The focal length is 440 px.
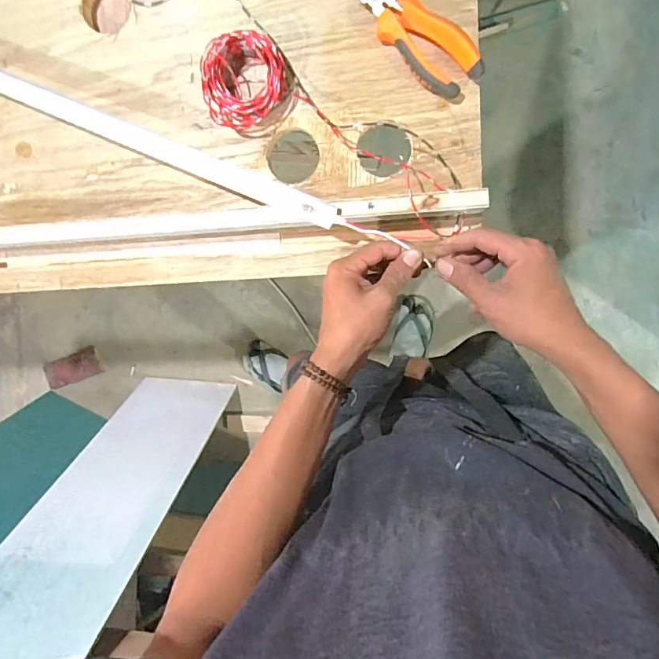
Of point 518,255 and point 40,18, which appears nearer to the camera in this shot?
point 518,255

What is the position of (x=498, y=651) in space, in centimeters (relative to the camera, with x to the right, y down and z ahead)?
(8.0, 15.2, 20.8)

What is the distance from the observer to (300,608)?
27.5 cm

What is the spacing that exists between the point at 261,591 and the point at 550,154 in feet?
4.340

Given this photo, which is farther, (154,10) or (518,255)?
(154,10)

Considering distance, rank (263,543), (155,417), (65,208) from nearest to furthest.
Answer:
(263,543)
(65,208)
(155,417)

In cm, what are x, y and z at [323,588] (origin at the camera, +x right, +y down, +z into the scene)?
(-0.4, 17.0, 28.8)

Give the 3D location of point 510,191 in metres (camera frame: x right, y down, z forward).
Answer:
(0.521, -0.399, 1.258)

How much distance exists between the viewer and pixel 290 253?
0.492 m

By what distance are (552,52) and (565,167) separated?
13.19 inches

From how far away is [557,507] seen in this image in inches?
11.85

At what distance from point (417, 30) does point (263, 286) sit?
1.036 meters

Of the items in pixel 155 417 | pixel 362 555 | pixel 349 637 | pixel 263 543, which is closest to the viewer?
pixel 349 637

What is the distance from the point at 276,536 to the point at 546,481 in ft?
0.692

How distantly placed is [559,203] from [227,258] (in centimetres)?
112.7

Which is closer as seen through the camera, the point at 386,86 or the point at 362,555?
the point at 362,555

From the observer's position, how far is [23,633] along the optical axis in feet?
2.642

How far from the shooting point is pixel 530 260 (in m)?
0.341

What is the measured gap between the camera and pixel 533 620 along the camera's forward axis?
0.226 meters

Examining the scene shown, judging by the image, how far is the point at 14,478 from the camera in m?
1.294

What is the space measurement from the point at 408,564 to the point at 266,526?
124 millimetres

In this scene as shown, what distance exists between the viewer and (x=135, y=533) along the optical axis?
0.991 m

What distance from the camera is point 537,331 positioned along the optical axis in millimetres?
344
